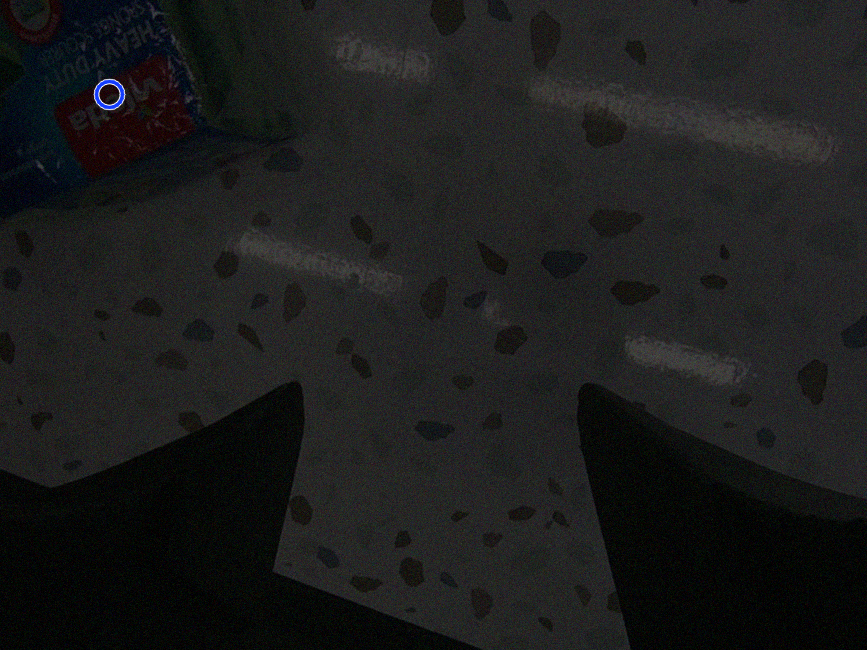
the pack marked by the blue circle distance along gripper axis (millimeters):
101
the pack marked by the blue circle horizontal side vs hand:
left
